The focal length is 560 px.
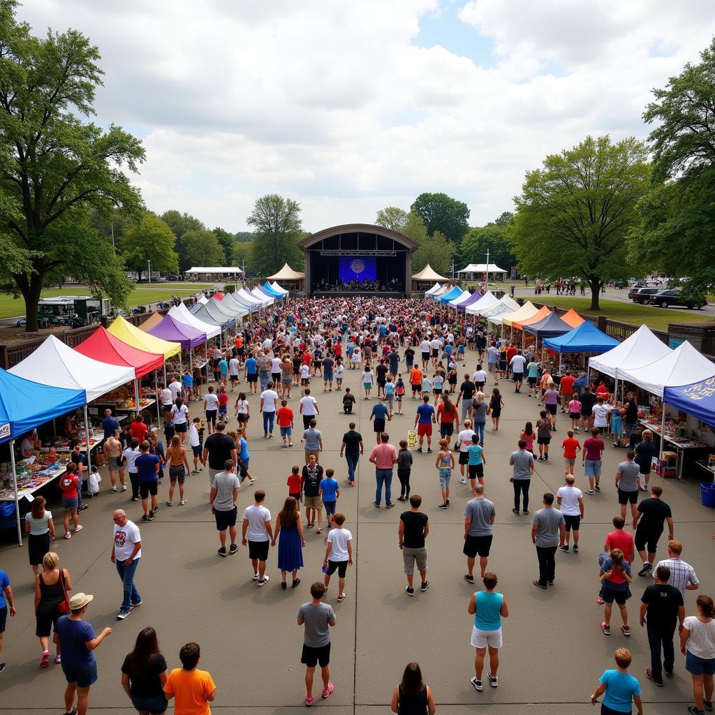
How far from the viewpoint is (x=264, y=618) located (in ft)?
21.0

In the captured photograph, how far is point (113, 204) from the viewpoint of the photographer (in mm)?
28938

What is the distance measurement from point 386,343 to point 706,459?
13292 mm

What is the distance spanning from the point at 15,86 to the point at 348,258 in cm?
4277

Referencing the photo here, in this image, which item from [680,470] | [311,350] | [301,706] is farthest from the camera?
[311,350]

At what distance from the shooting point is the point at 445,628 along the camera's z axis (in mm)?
6254

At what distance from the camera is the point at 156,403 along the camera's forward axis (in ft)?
50.0

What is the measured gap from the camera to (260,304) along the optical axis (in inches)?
1271

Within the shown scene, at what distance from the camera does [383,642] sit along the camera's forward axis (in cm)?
601

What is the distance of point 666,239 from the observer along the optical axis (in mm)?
26109

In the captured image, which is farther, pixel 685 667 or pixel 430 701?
pixel 685 667

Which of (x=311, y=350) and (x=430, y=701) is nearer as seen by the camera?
(x=430, y=701)

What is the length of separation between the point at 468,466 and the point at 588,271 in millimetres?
34222

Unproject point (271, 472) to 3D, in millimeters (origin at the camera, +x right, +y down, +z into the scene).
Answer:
(-1717, 2305, 11328)

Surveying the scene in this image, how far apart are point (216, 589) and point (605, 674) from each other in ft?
14.9

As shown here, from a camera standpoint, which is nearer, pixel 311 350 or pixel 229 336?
pixel 311 350

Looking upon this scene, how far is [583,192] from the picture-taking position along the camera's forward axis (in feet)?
130

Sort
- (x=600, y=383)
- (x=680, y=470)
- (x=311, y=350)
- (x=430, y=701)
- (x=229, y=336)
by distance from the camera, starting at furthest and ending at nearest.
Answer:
(x=229, y=336) > (x=311, y=350) > (x=600, y=383) > (x=680, y=470) > (x=430, y=701)

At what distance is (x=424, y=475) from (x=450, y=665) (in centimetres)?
564

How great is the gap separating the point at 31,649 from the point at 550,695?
528cm

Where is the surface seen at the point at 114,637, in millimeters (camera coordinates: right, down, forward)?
(-2636, 3029, 6113)

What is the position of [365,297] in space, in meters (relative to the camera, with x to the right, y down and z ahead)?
(0.82, -6.08, 57.47)

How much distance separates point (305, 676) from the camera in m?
5.31
